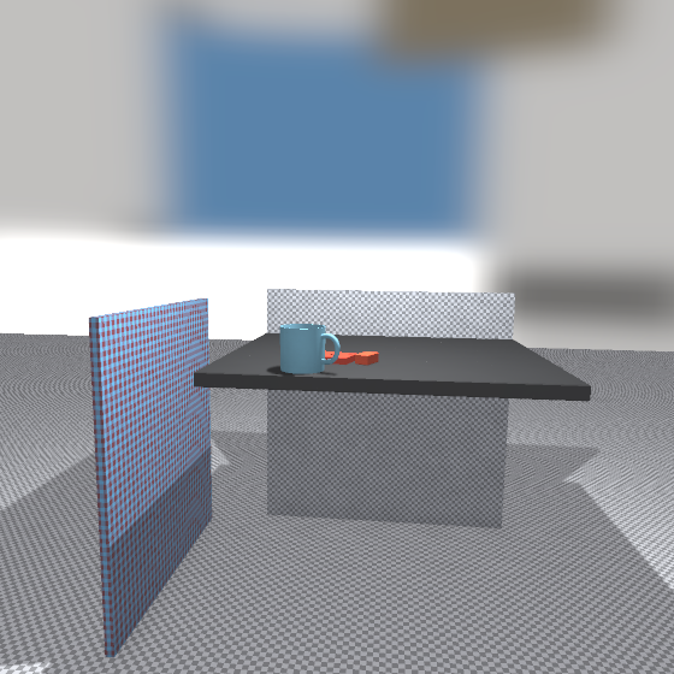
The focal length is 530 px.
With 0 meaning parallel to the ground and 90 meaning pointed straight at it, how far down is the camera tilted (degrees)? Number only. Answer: 8
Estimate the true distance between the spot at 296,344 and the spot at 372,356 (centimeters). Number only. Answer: 19.5
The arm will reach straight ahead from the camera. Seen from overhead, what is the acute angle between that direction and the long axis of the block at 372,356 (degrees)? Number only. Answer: 31
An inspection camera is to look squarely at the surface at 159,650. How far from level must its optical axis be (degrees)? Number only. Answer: 90
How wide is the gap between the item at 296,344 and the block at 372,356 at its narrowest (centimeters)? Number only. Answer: 8.2
